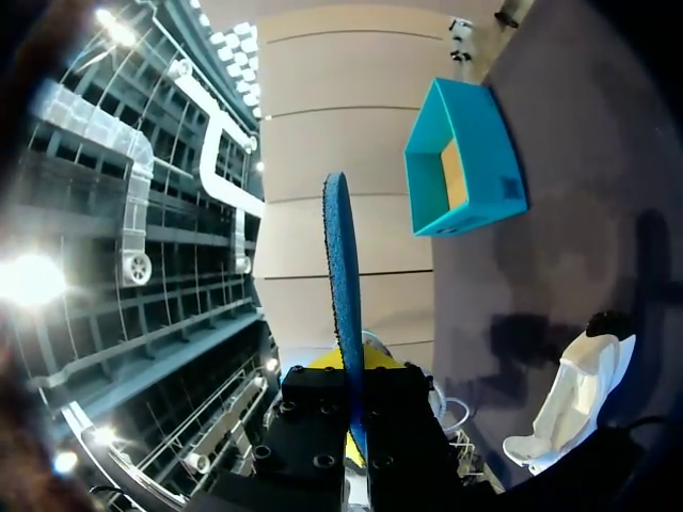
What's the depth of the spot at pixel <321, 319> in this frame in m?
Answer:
1.80m
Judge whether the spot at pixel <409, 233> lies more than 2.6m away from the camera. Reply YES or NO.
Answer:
NO
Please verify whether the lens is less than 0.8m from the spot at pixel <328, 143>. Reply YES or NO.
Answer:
NO
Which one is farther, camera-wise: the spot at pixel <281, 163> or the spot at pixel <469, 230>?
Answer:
The spot at pixel <281, 163>
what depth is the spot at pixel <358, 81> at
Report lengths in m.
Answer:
1.46m
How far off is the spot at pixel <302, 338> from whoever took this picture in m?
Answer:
1.92m
